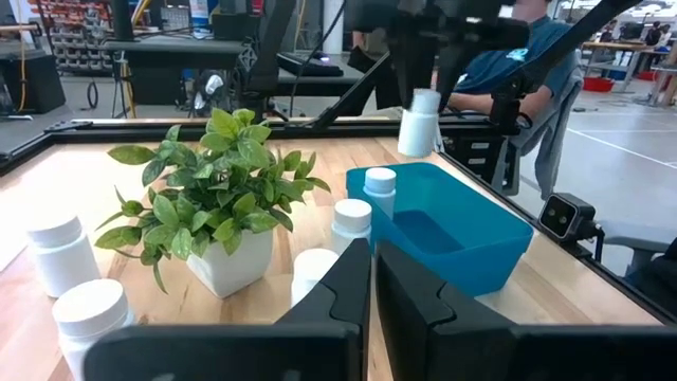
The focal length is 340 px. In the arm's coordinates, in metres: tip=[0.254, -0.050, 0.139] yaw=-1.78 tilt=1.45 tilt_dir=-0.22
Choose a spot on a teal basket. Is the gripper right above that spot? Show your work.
Teal basket: pixel (455, 231)
Spot straight below the gripper: below the picture
Error right in the picture ≈ 0.143 m
Error up in the picture ≈ 0.279 m
Picture right, in the arm's axes = (cos(yaw), sin(yaw)) = (cos(-1.78), sin(-1.78)) = (-0.208, -0.978)
Picture up, in the arm's axes = (-sin(yaw), cos(yaw)) = (0.978, -0.208)
Move = error right · picture right + error up · picture up = 0.143 · (-0.208, -0.978) + 0.279 · (0.978, -0.208) = (0.243, -0.198) m
Goal = tip + move = (0.254, -0.050) + (0.243, -0.198) = (0.497, -0.248) m
Length of the move = √(0.243² + (-0.198)²) = 0.313 m
Lined up (within 0.02 m)? 0.313 ≥ 0.02, so no
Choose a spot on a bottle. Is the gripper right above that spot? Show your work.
Bottle: pixel (90, 310)
Spot straight below the gripper: below the picture
Error right in the picture ≈ -0.149 m
Error up in the picture ≈ 0.053 m
Picture right, in the arm's axes = (cos(yaw), sin(yaw)) = (cos(-1.78), sin(-1.78)) = (-0.208, -0.978)
Picture up, in the arm's axes = (-sin(yaw), cos(yaw)) = (0.978, -0.208)
Move = error right · picture right + error up · picture up = -0.149 · (-0.208, -0.978) + 0.053 · (0.978, -0.208) = (0.083, 0.135) m
Goal = tip + move = (0.254, -0.050) + (0.083, 0.135) = (0.337, 0.085) m
Length of the move = √(0.083² + 0.135²) = 0.158 m
Lined up (within 0.02 m)? 0.158 ≥ 0.02, so no
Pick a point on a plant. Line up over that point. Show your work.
Plant: pixel (229, 194)
Spot straight below the gripper: below the picture
Error right in the picture ≈ -0.090 m
Error up in the picture ≈ 0.133 m
Picture right, in the arm's axes = (cos(yaw), sin(yaw)) = (cos(-1.78), sin(-1.78)) = (-0.208, -0.978)
Picture up, in the arm's axes = (-sin(yaw), cos(yaw)) = (0.978, -0.208)
Move = error right · picture right + error up · picture up = -0.090 · (-0.208, -0.978) + 0.133 · (0.978, -0.208) = (0.149, 0.060) m
Goal = tip + move = (0.254, -0.050) + (0.149, 0.060) = (0.403, 0.010) m
Length of the move = √(0.149² + 0.060²) = 0.161 m
Lined up to begin with (within 0.02 m)? 0.161 ≥ 0.02, so no
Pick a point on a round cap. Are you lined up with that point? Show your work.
Round cap: pixel (351, 210)
Spot straight below the gripper: below the picture
Error right in the picture ≈ 0.005 m
Error up in the picture ≈ 0.195 m
Picture right, in the arm's axes = (cos(yaw), sin(yaw)) = (cos(-1.78), sin(-1.78)) = (-0.208, -0.978)
Picture up, in the arm's axes = (-sin(yaw), cos(yaw)) = (0.978, -0.208)
Move = error right · picture right + error up · picture up = 0.005 · (-0.208, -0.978) + 0.195 · (0.978, -0.208) = (0.190, -0.045) m
Goal = tip + move = (0.254, -0.050) + (0.190, -0.045) = (0.444, -0.095) m
Length of the move = √(0.190² + (-0.045)²) = 0.195 m
Lined up (within 0.02 m)? 0.195 ≥ 0.02, so no
